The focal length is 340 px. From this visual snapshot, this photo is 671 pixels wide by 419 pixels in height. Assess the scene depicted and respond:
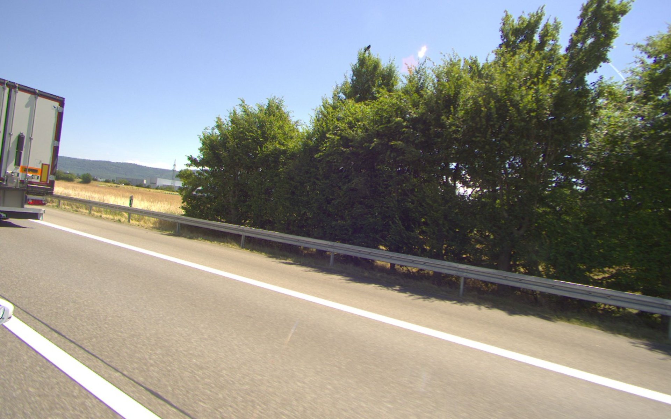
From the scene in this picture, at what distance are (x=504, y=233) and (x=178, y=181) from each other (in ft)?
51.0

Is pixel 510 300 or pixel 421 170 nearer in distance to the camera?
pixel 510 300

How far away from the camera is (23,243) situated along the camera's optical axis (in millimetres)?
8117

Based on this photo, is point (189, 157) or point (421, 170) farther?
point (189, 157)

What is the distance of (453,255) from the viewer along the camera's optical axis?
11239 mm

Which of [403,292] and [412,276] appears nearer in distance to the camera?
[403,292]

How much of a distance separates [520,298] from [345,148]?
291 inches

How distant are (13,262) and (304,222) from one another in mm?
8883

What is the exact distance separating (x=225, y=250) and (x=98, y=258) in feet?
14.4

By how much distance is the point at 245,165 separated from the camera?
51.3 ft

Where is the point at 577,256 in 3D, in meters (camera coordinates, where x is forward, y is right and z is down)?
(8.95, 6.25, 0.93)

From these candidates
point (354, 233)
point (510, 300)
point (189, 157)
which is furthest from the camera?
point (189, 157)

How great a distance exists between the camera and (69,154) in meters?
10.3

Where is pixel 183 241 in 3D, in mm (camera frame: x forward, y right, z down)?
(12793, -5695, 788)

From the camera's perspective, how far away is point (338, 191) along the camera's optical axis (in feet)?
42.7

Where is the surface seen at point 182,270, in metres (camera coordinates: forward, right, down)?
(7.36, -3.30, 1.05)

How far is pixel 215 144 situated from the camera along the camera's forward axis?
16.3 metres

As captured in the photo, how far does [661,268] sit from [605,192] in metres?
2.25

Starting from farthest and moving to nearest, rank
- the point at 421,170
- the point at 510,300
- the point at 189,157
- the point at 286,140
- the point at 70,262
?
the point at 189,157 → the point at 286,140 → the point at 421,170 → the point at 510,300 → the point at 70,262

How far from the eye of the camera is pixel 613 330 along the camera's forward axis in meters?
6.93

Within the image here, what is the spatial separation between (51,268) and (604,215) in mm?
12345

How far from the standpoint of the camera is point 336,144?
1243 centimetres

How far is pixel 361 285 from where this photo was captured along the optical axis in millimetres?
8237
